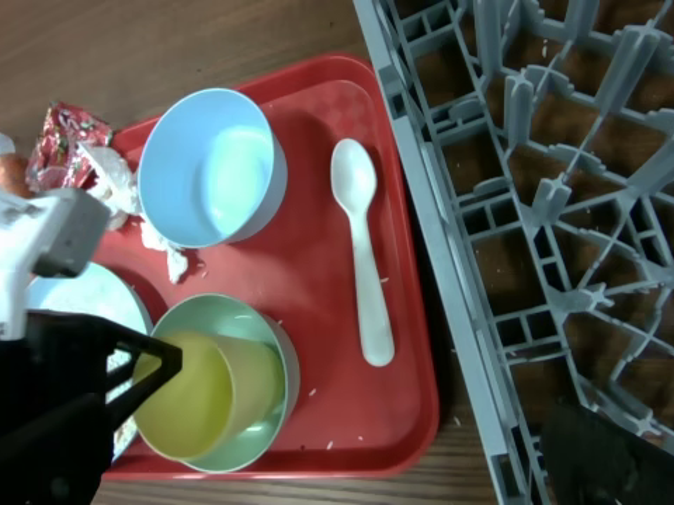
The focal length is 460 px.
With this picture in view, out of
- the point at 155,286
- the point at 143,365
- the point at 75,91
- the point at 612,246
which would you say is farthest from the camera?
the point at 75,91

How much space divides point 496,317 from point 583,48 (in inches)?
6.96

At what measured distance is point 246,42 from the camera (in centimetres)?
38.9

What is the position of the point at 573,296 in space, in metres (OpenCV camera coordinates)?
(0.111, 0.021, 0.215)

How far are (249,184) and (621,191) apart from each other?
255 mm

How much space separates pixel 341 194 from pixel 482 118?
0.106 meters

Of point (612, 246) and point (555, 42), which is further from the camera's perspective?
point (555, 42)

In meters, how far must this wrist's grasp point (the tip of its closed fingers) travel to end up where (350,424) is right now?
0.237

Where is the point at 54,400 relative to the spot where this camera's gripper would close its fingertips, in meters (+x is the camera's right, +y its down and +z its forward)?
(-0.119, 0.029, 0.097)

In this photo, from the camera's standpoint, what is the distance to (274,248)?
1.158 feet

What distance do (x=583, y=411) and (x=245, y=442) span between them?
0.262 meters

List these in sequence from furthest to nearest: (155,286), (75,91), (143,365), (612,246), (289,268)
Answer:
1. (75,91)
2. (155,286)
3. (289,268)
4. (143,365)
5. (612,246)

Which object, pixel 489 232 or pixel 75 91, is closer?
pixel 489 232

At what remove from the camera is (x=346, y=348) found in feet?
1.062

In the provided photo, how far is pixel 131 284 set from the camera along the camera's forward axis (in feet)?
1.307

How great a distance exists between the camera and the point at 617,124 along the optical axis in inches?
10.74

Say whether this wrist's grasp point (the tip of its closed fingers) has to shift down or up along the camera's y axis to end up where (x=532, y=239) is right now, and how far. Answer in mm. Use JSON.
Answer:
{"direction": "up", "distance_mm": 42}

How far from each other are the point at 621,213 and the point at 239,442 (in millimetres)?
274

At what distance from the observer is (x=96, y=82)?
0.450m

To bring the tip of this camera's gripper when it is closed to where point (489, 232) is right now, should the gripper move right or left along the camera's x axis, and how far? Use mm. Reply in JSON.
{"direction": "right", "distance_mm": 96}

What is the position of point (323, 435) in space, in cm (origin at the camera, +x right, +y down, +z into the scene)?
(-1.0, 13.0, 32.2)

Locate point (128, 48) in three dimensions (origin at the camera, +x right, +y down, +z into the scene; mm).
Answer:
(-205, -201, 439)

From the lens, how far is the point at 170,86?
1.357 feet

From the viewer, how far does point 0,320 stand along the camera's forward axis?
0.192 meters

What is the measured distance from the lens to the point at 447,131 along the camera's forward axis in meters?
0.299

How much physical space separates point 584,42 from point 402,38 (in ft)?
0.374

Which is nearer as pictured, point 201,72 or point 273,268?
point 273,268
